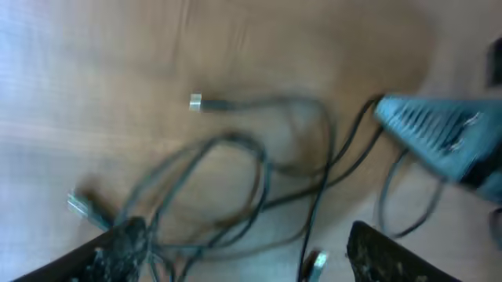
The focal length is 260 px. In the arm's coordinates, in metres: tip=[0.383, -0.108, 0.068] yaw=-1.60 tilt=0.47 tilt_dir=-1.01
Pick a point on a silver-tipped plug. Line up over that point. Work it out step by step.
Silver-tipped plug: pixel (196, 97)
Where the gripper would land: (201, 169)
Gap right in the picture: about -0.002 m
Gap up in the picture: about 0.047 m
Picture right, in the arm's axes = (cos(yaw), sin(yaw)) = (cos(-1.60), sin(-1.60)) = (-0.029, -1.000)
Picture up, in the arm's axes = (-sin(yaw), cos(yaw)) = (1.000, -0.029)
Move = gap right * picture right + gap up * picture up = -0.002 * (-0.029, -1.000) + 0.047 * (1.000, -0.029) = (0.047, 0.001) m
Target = tip + move = (0.383, -0.108) + (0.047, 0.001) = (0.430, -0.107) m
Distance to move = sqrt(0.047^2 + 0.001^2) = 0.047 m
Lined up already (within 0.02 m)? 0.047 >= 0.02, so no
